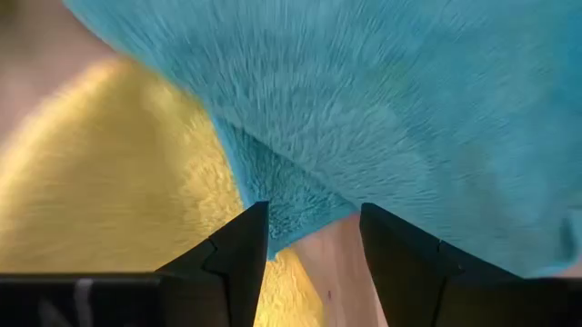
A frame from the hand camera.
1. How far in front of the tool tip does the yellow towel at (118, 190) sit along the approach axis, ignoring sideways offset? Use cm. Leave out the unit.
2.4
2. sideways move needed to align with the yellow towel? Use cm.
left: 8.9
